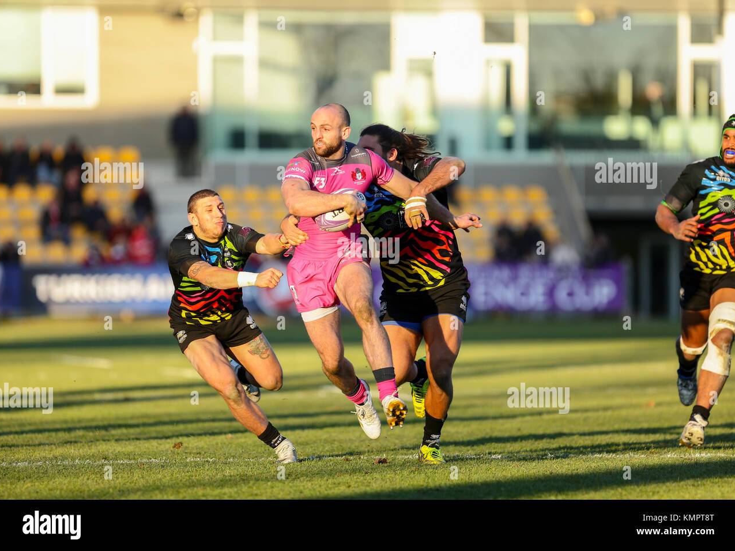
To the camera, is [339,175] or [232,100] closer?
[339,175]

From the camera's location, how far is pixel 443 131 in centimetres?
3365

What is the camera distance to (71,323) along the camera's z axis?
25975 millimetres

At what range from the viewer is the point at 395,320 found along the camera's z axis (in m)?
7.88

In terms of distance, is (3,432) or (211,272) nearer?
(211,272)

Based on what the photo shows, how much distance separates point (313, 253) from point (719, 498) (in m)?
3.21

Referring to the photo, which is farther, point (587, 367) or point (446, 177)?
point (587, 367)

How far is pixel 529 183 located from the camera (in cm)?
3340

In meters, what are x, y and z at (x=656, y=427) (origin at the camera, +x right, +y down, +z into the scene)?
(2.69, 1.42, 9.49)

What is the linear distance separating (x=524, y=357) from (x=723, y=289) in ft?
30.5

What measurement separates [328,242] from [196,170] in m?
25.9

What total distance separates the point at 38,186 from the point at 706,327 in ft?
85.7

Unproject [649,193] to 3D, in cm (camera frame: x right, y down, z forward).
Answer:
(892, -259, 3221)

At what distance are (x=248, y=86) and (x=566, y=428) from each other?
85.7ft

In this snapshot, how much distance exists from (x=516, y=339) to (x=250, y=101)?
623 inches

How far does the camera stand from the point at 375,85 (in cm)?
3391

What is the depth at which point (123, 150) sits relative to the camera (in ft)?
110

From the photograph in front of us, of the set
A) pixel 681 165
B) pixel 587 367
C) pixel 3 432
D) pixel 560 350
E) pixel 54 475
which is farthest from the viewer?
pixel 681 165

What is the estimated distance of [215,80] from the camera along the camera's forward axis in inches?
1333

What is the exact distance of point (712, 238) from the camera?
8552 millimetres

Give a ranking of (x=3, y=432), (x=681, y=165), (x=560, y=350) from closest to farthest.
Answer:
(x=3, y=432) < (x=560, y=350) < (x=681, y=165)

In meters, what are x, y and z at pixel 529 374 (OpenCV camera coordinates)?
(2.33, 1.43, 14.65)
